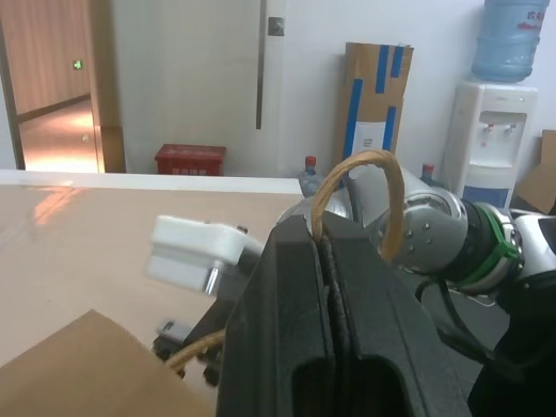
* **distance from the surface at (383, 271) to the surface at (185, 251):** 11 cm
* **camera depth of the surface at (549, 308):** 30 cm
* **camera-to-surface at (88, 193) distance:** 68 cm
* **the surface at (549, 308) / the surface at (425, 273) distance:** 10 cm
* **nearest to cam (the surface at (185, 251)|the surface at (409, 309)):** The surface at (409, 309)
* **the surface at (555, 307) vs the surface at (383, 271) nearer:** The surface at (383, 271)
